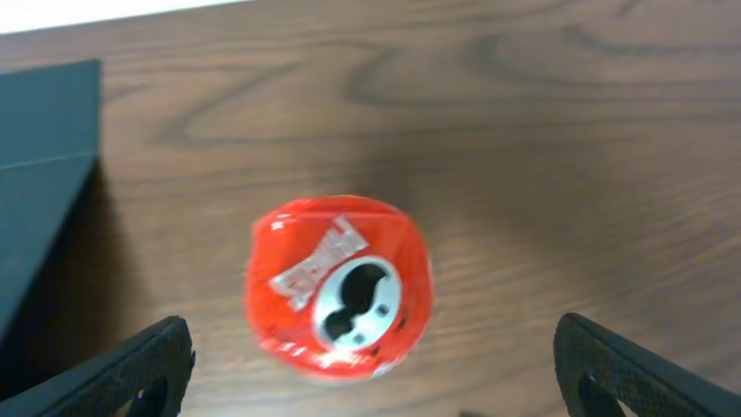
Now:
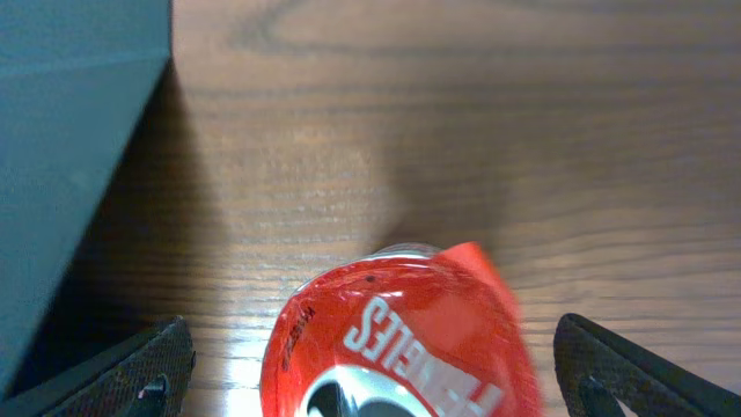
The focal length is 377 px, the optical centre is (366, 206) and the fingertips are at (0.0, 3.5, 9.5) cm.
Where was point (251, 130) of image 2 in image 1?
[171, 209]
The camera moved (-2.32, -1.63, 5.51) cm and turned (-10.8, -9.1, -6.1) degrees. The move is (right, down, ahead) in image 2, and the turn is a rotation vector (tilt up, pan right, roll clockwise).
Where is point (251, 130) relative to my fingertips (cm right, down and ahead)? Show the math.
In image 1: (171, 209)
Lens distortion: small
Corrected for the turn = (171, 209) rotated by (10.8, 9.1, 6.1) degrees = (243, 122)
Disparity in x = 243 - 251 = -8 px, too small to triangulate
Estimated depth ≈ 20.6 cm
Right of the camera = (x - centre x) * depth / focal length = (251 - 366) * 20.6 / 377 = -6.3 cm
Down from the camera = (y - centre y) * depth / focal length = (130 - 206) * 20.6 / 377 = -4.2 cm
Offset = (right, down, depth) - fingertips = (-6.3, -4.2, 20.6) - (0.0, 3.5, 9.5) = (-6.3, -7.7, 11.1) cm
Between the fingers? no
